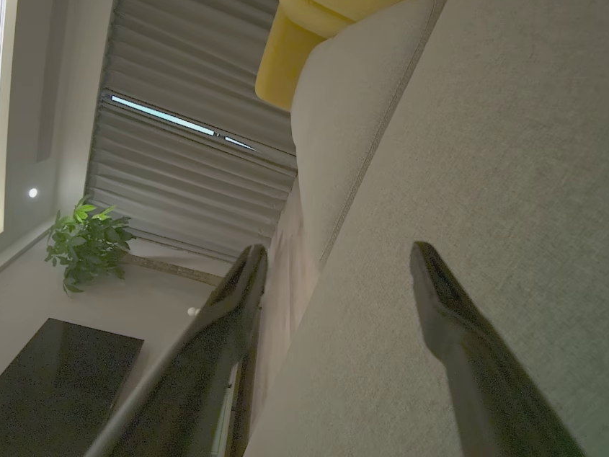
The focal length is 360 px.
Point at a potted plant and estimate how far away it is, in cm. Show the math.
Pixel: (89, 245)
Endpoints: (55, 266), (128, 221)
Apparent size = sqrt((128 - 55)**2 + (266 - 221)**2) = 86 px
Physical size ~ 76.4 cm
Distance = focal length * physical size / apparent size = 360 * 76.4 / 86 = 319.8 cm
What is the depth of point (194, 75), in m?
3.375
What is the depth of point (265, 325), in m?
2.804
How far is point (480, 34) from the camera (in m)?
0.270
